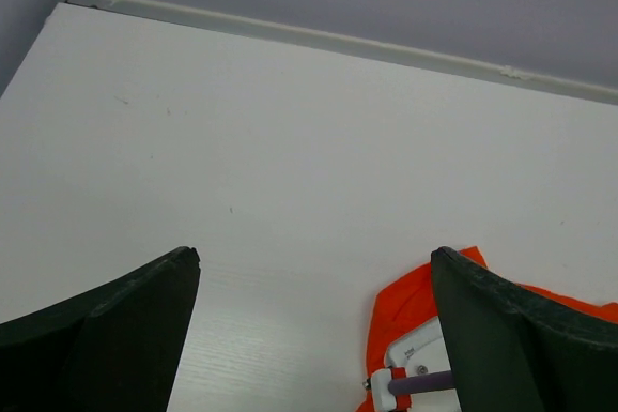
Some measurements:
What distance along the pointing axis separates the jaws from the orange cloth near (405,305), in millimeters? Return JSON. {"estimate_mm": 101}
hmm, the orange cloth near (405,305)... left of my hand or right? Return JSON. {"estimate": "right"}
